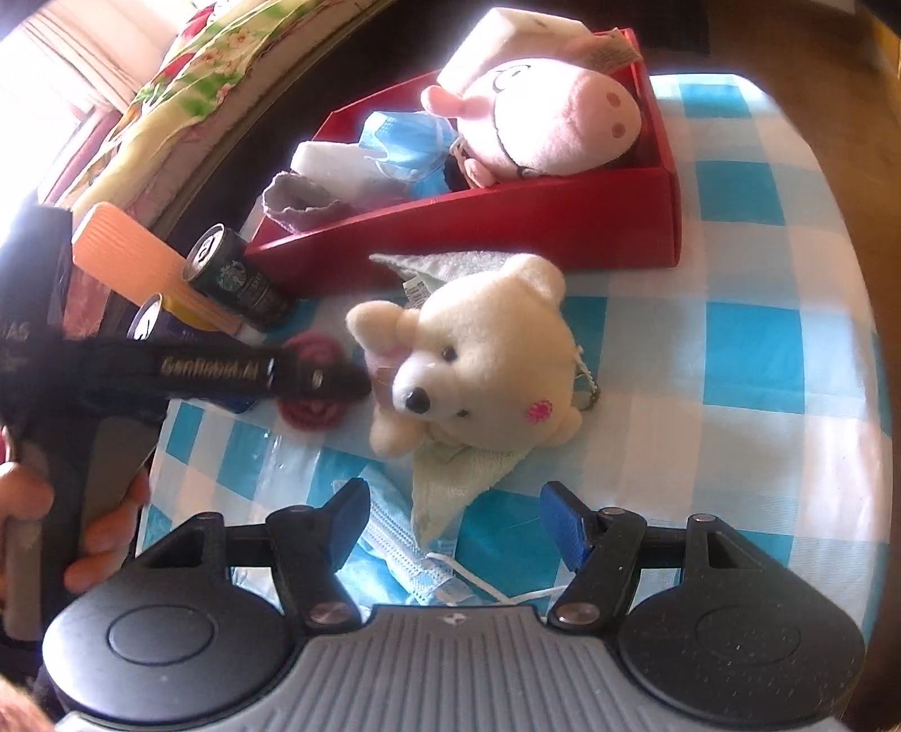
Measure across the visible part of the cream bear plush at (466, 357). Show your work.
True span ≈ 7.4 cm
Edge pixels: (451, 281), (485, 450)
Span in the image = √((485 − 451)² + (450 − 281)²) = 172 px
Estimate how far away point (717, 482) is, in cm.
15.8
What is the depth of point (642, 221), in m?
0.172
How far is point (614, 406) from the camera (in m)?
0.193
